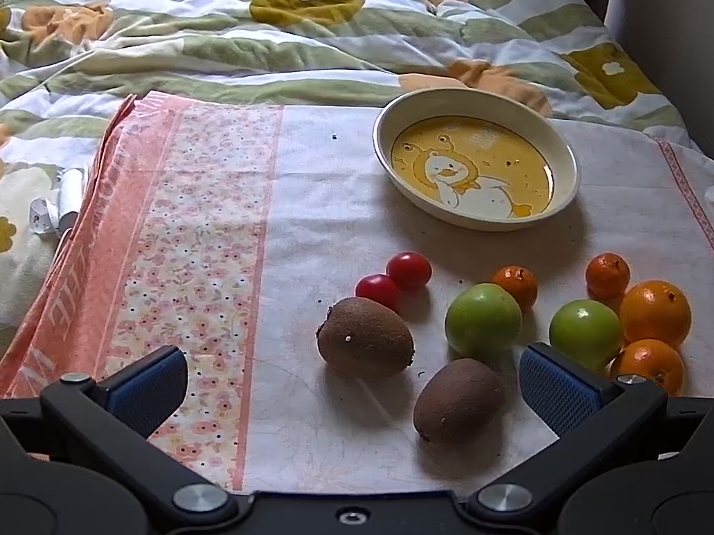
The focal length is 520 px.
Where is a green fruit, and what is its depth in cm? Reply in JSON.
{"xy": [485, 315], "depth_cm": 32.9}
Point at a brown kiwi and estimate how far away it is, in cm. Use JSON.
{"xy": [362, 338], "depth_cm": 31.5}
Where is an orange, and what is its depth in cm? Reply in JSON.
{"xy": [655, 309], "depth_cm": 33.3}
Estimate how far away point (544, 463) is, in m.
0.07
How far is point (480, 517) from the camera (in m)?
0.06
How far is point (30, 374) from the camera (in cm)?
26.9
